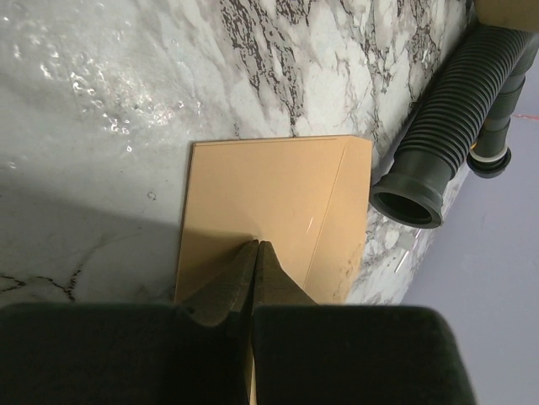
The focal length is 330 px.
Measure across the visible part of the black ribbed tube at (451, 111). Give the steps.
Real span ≈ 17.1 cm
Opposite edges: (399, 221), (492, 27)
Apparent span = sqrt((492 - 399)^2 + (221 - 27)^2) = 215 px
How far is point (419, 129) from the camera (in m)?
0.239
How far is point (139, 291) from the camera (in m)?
0.111
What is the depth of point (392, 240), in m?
0.404
